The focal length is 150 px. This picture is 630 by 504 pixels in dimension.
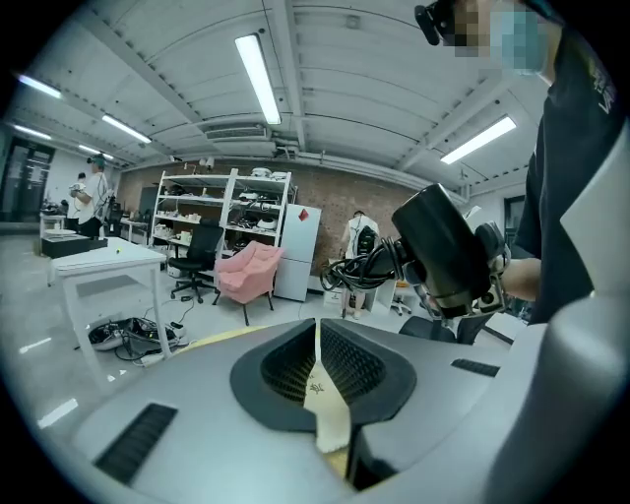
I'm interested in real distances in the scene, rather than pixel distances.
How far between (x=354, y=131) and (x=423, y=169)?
1.864 m

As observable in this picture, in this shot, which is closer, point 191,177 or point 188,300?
point 188,300

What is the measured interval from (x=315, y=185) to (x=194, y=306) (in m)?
3.019

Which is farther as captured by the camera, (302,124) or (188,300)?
(302,124)

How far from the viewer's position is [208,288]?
2.087 metres

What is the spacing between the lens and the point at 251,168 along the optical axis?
301.1 centimetres

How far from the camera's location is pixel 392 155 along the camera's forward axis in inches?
101.99

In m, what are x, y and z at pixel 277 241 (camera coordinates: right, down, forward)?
(-0.628, -0.121, 2.333)

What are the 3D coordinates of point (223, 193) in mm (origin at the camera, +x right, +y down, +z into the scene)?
(-2121, -1283, 2988)

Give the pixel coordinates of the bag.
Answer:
(331, 409)

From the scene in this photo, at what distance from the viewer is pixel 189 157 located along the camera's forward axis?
2881 millimetres

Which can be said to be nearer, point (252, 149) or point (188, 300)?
point (188, 300)

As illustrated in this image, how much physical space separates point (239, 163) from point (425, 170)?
14.197 ft

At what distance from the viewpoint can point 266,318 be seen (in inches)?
70.03

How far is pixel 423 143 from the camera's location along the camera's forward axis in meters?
1.847

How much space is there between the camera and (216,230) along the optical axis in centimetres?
217.7

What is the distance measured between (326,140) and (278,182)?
1.390 m

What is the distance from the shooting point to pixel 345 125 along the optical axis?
6.836 ft
